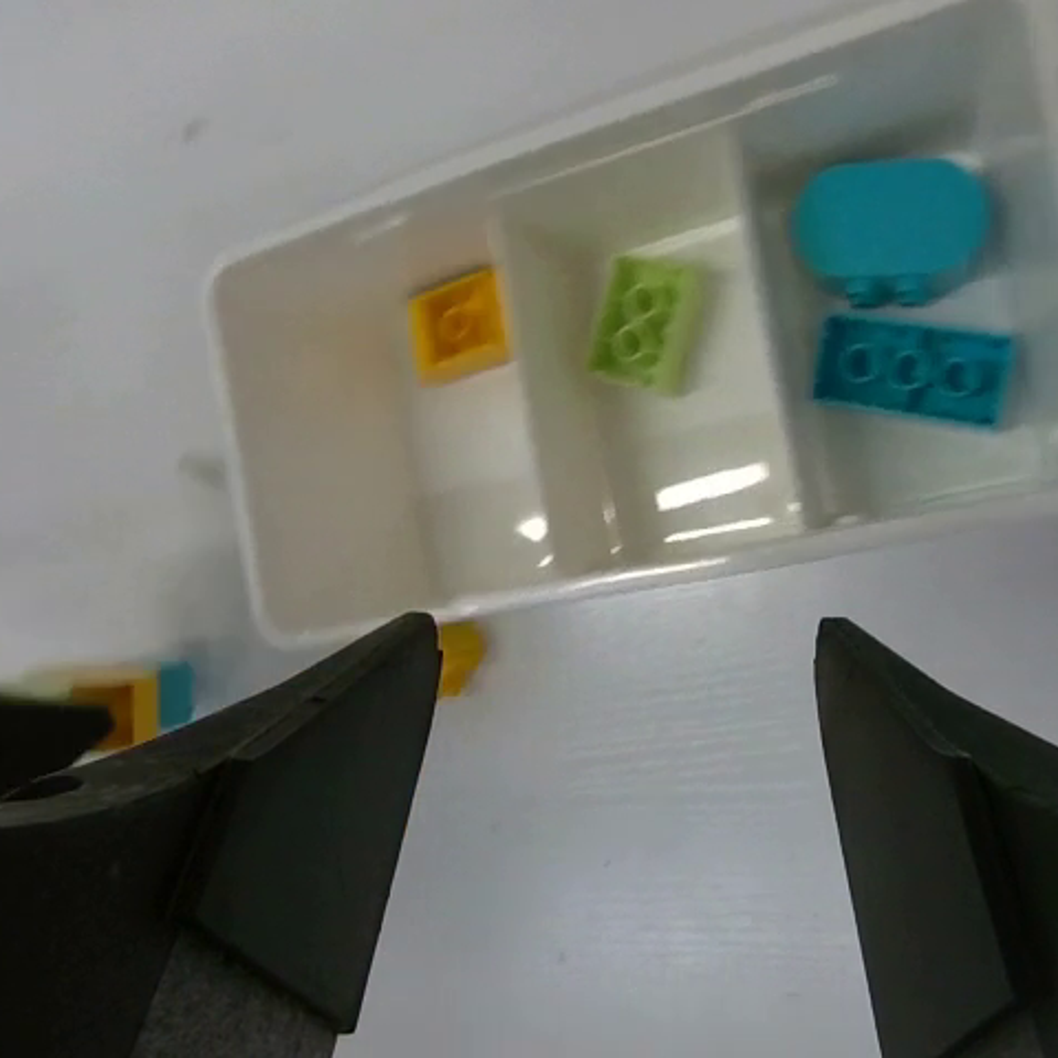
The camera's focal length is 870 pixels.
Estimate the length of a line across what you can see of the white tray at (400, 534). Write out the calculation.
True size ≈ 14.3 cm
Opposite edges: (616, 99), (706, 576)
Apparent size = sqrt((706 - 616)^2 + (576 - 99)^2) = 485 px
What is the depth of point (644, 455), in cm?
34.7
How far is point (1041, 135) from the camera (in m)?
0.231
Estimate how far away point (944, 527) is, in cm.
23.0
